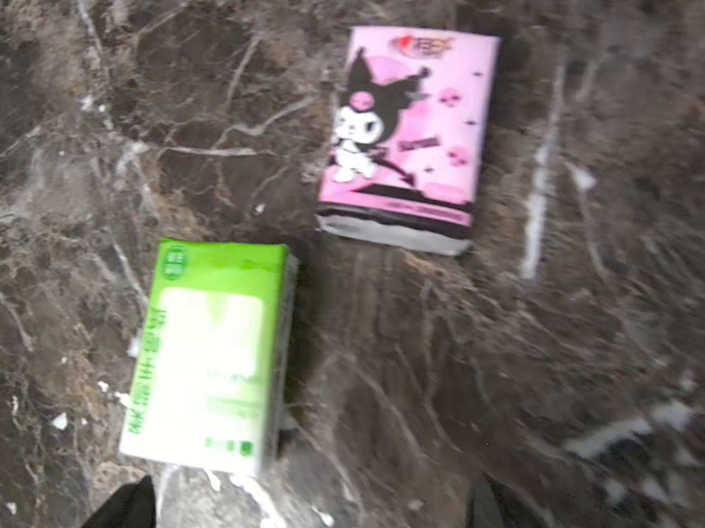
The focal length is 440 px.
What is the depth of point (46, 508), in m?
0.180
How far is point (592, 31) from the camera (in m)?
0.177
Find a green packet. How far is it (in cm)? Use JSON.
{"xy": [208, 378], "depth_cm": 14.7}
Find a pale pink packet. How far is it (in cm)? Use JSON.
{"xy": [413, 100], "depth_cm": 15.5}
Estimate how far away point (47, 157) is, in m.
0.227
